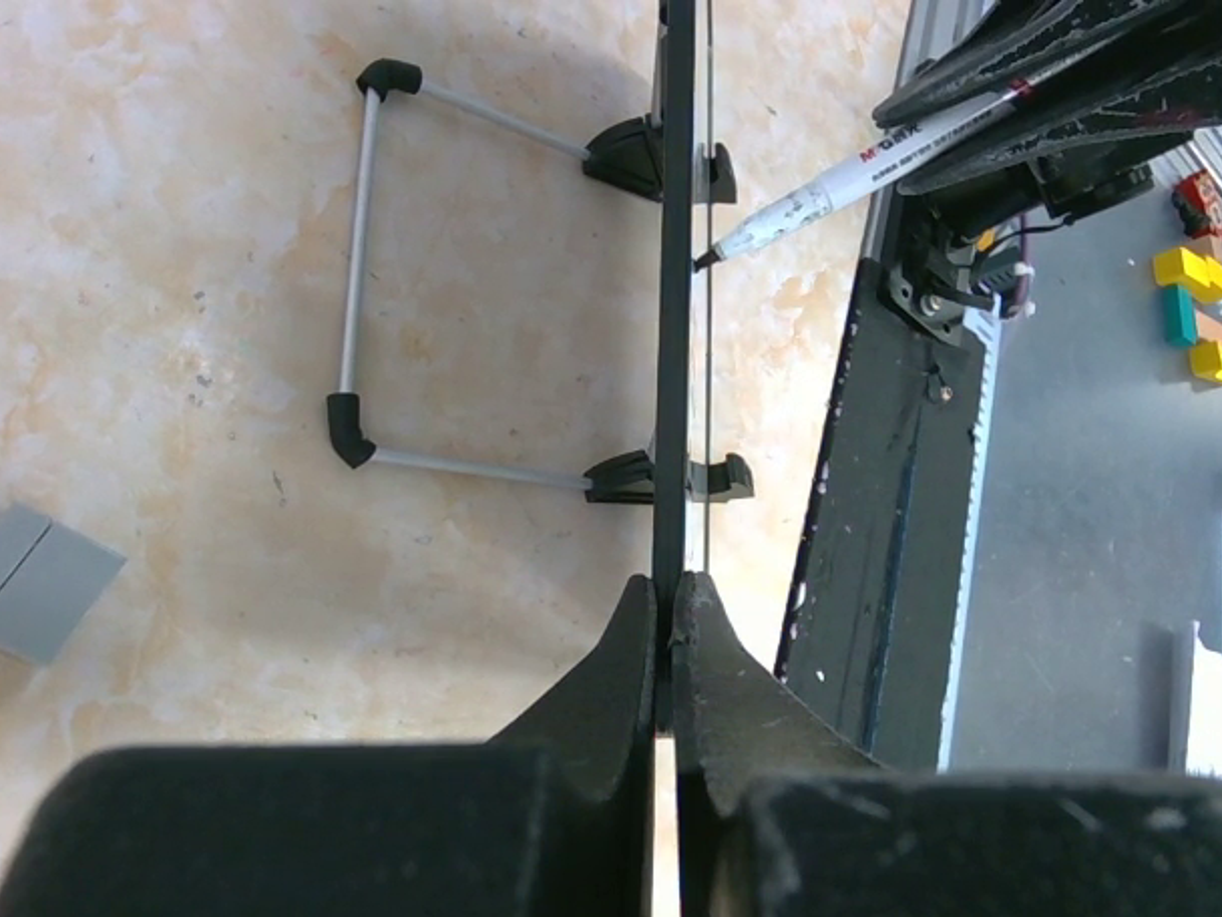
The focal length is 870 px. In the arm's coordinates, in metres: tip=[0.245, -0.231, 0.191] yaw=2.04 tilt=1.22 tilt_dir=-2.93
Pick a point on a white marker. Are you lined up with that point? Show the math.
White marker: at (885, 161)
Going straight down, the gripper lands at: (364, 655)
Offset right in the picture ≈ 0.058 m
Offset up in the picture ≈ 0.107 m
Picture right, in the arm's axes = (cos(yaw), sin(yaw)) = (cos(2.04), sin(2.04)) = (-0.452, 0.892)
Picture up, in the arm's axes = (-sin(yaw), cos(yaw)) = (-0.892, -0.452)
Move = offset right × picture right + offset up × picture up = 0.058 × (-0.452, 0.892) + 0.107 × (-0.892, -0.452) = (-0.122, 0.003) m
Goal = tip + move = (0.245, -0.231) + (-0.122, 0.003) = (0.123, -0.228) m
Length of the move = √((-0.122)² + 0.003²) = 0.122 m
Lined up (within 0.02 m)? 0.122 ≥ 0.02, so no
